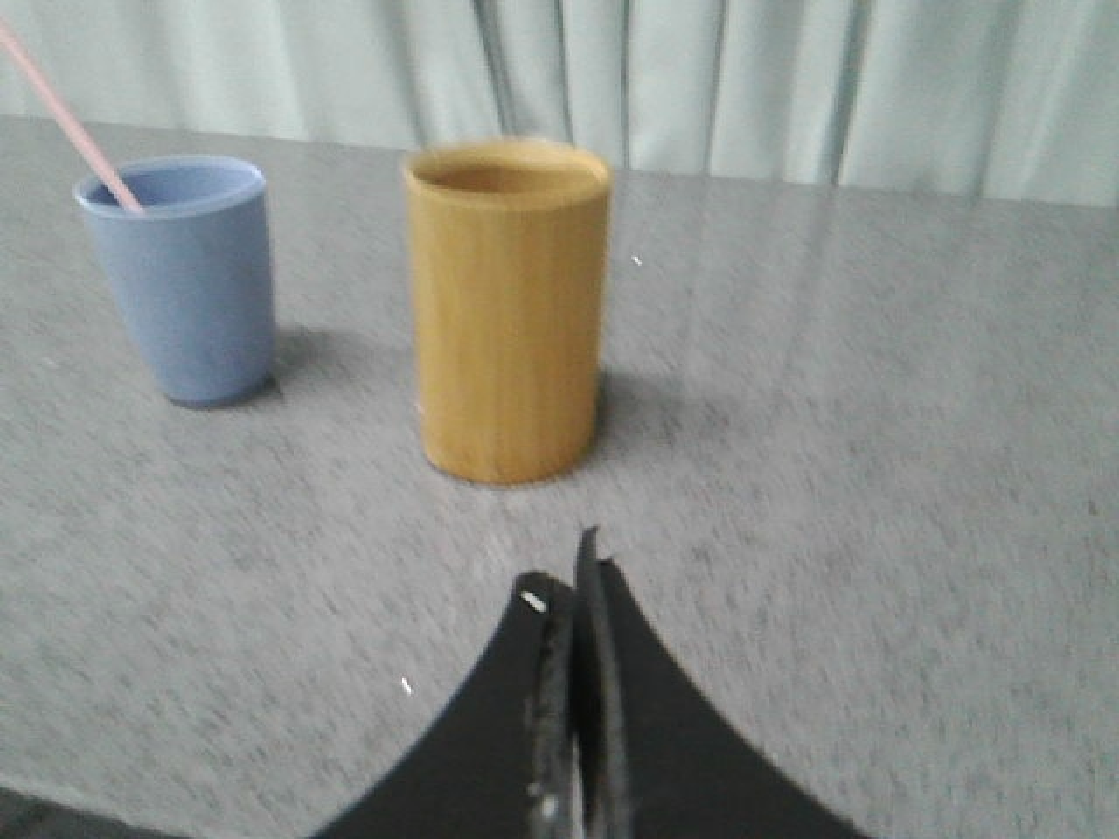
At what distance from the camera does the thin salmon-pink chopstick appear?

15.0 inches.

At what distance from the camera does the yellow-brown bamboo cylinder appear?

12.0 inches.

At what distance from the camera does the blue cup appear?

14.8 inches.

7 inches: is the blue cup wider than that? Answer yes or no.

No.

